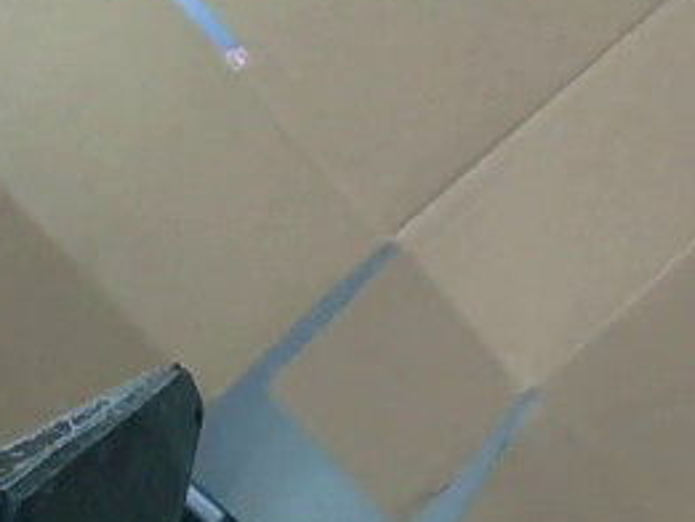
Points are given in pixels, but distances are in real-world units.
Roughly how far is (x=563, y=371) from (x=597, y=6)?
0.340 feet

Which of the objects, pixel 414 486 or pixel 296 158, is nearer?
pixel 296 158

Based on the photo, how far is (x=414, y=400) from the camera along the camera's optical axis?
29.4 cm

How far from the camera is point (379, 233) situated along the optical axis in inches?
11.15

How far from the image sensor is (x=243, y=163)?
10.76 inches

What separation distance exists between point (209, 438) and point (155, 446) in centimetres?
60.2

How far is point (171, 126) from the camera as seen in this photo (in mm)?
270

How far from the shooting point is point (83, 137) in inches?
10.51

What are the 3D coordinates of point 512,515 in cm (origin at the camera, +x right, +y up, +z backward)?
(5.0, -7.7, -31.2)

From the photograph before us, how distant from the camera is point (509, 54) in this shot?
27.7cm

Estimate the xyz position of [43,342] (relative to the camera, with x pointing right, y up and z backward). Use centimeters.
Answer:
(-7.3, -2.0, -27.3)

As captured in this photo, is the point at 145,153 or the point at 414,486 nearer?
the point at 145,153

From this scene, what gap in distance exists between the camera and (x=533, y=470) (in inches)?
12.05

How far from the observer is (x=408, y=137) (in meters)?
0.278

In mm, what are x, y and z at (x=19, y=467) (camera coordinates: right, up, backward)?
(-31, -20, -109)

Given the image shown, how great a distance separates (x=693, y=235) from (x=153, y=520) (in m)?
0.204

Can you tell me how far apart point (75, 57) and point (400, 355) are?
113 mm

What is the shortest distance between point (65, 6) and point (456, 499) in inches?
6.95

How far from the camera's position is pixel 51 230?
10.57 inches

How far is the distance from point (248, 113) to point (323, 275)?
0.047 meters
